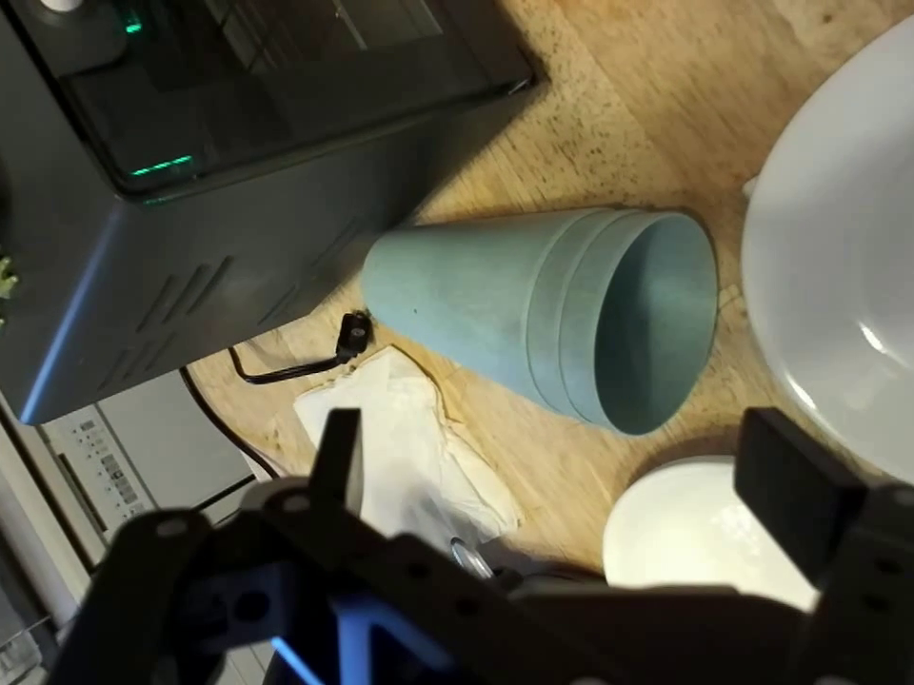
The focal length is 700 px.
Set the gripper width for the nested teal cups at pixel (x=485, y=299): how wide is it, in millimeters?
approximately 79 millimeters
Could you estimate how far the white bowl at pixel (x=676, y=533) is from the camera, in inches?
approximately 13.6 inches
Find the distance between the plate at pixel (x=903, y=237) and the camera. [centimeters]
approximately 24.6 centimeters
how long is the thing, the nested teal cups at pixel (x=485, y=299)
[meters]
approximately 0.167 meters
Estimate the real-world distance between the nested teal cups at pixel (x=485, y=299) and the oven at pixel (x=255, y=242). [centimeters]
approximately 9.5 centimeters
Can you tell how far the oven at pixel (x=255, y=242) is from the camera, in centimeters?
approximately 27.9 centimeters
